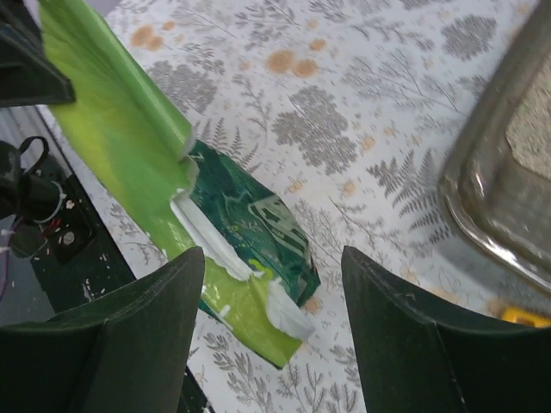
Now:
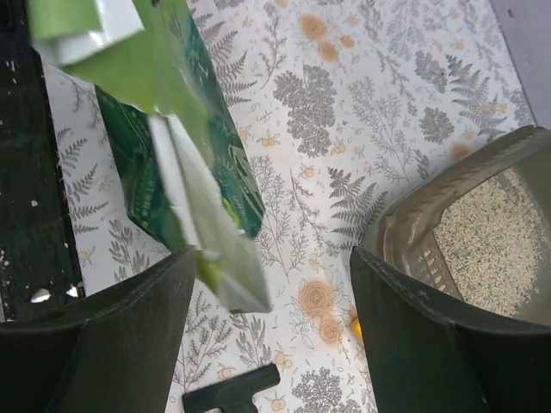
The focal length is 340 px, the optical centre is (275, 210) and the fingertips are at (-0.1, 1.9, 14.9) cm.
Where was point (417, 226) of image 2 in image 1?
[480, 172]
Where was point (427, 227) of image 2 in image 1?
[496, 164]
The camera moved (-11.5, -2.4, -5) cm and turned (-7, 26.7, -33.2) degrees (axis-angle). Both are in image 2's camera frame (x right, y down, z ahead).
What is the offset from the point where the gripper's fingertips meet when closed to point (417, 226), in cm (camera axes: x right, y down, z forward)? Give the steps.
Same point in image 1: (480, 172)
Lens distortion: small
Corrected for the turn = (480, 172) rotated by (7, -26.7, 33.2) degrees = (309, 201)
Disparity in x = 309 - 417 = -108 px
Pixels from centre = 309 - 275 = 34 px
Depth = (focal length * move right - pixels from centre * move ahead) / disparity = (340 * (-11.5) - 34 * (-5)) / (-108) = (-3910 - (-170)) / (-108) = -3740 / (-108) = 34.6 cm
Right of the camera = (x - centre x) * depth / focal length = (417 - 275) * 34.6 / 340 = 14.5 cm
Down from the camera = (y - centre y) * depth / focal length = (226 - 210) * 34.6 / 340 = 1.6 cm
From the fingertips = (right, down, depth) - fingertips = (14.5, 1.6, 34.6) - (-0.1, 1.9, 14.9) = (14.6, -0.3, 19.7) cm
Between the fingers? no
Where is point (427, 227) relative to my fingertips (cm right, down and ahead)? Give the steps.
Same point in image 1: (496, 164)
Lens distortion: small
Corrected for the turn = (496, 164) rotated by (7, -26.7, 33.2) degrees = (322, 202)
Disparity in x = 322 - 427 = -105 px
Pixels from centre = 322 - 275 = 47 px
Depth = (focal length * move right - pixels from centre * move ahead) / disparity = (340 * (-11.5) - 47 * (-5)) / (-105) = (-3910 - (-235)) / (-105) = -3675 / (-105) = 35.0 cm
Right of the camera ~ 15.8 cm
Down from the camera ~ 1.8 cm
From the fingertips = (right, down, depth) - fingertips = (15.8, 1.8, 35.0) - (-0.1, 1.9, 14.9) = (15.9, -0.1, 20.1) cm
Between the fingers? no
